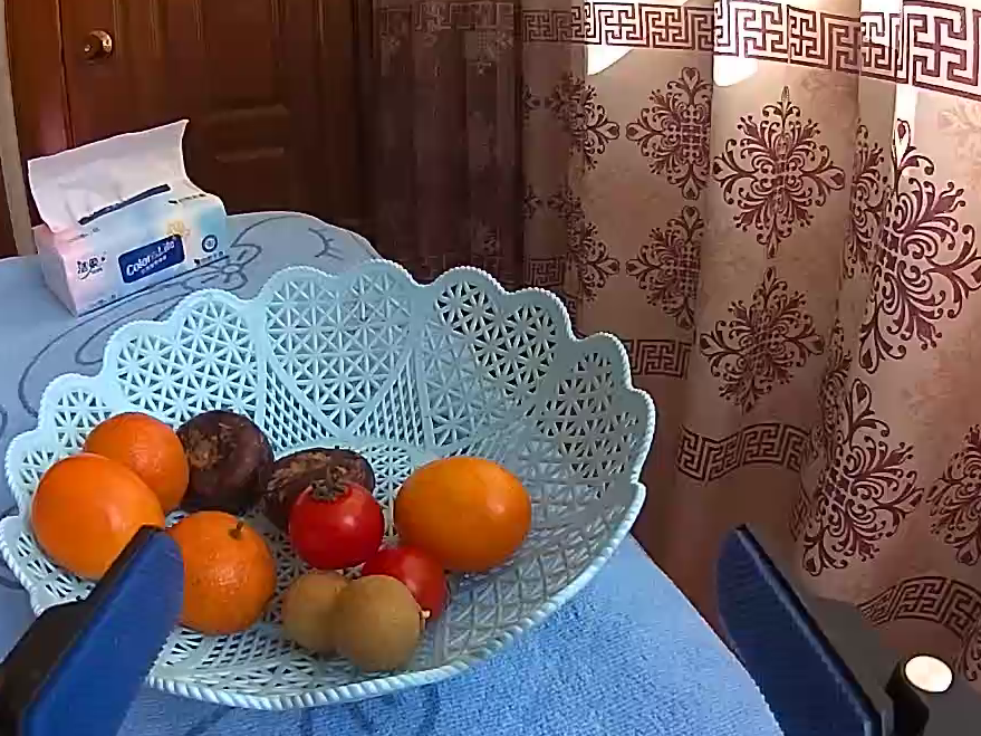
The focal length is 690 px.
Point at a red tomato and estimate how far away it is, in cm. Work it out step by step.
Position in the image: (336, 521)
Edges: (288, 524), (383, 524)
Size in the image = 383 − 288 = 95 px
Physical size ≈ 2.9 cm
Distance from the camera = focal length × physical size ÷ size in the image = 690 × 2.9 ÷ 95 = 21.1 cm
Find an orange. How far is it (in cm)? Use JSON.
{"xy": [88, 506], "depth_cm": 17.4}
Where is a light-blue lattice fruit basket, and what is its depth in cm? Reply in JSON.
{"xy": [367, 360], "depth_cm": 30.5}
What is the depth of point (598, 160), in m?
0.74
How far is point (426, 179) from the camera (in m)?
1.07
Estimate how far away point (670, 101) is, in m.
0.69
